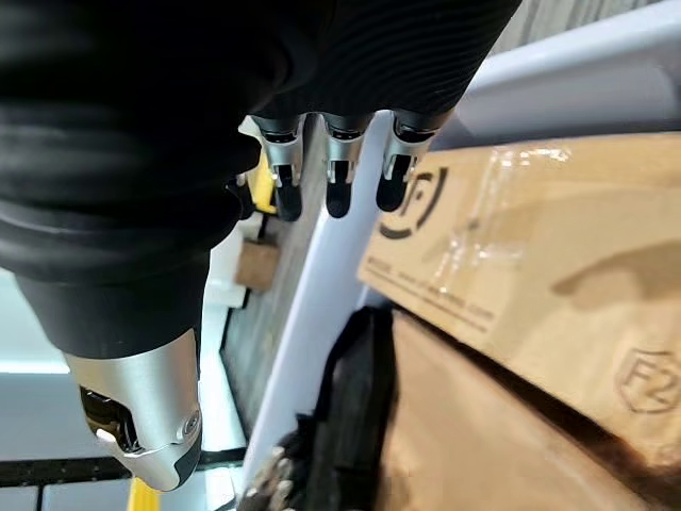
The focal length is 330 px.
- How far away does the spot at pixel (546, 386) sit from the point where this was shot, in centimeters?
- Close to 24.4 centimeters.
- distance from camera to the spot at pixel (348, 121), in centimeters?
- Depth: 12.3 centimeters.
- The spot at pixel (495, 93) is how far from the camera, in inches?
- Depth: 12.1 inches.
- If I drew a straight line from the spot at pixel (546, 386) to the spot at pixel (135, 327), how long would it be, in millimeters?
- It's about 276 millimeters.
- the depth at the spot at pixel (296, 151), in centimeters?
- Depth: 15.6 centimeters.
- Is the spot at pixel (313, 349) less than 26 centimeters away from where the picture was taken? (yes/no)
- no
